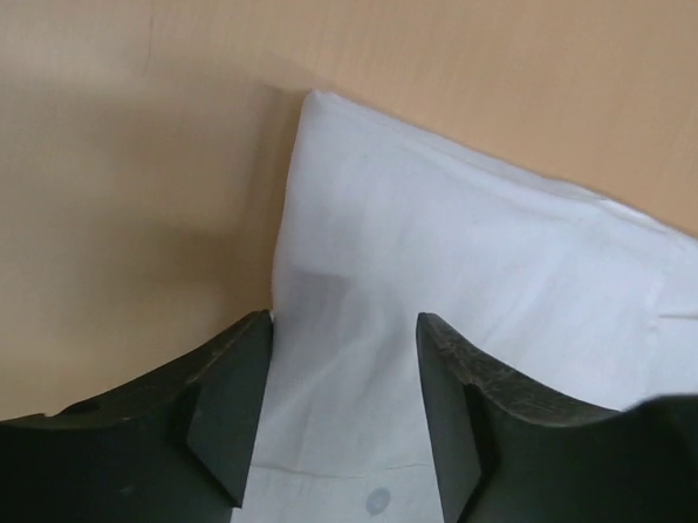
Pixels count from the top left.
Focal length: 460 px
**What's the distance from my viewpoint to the button at (380, 497) in cm?**
~20.0 cm

**Estimate the camera's range to the spot at pixel (239, 211). Use cm.**
~16.6 cm

**Could you estimate how far the spot at pixel (396, 138) is from the camera in cm?**
~17.3 cm

**is the spot at pixel (329, 472) further away than 46 cm from cam**
nope

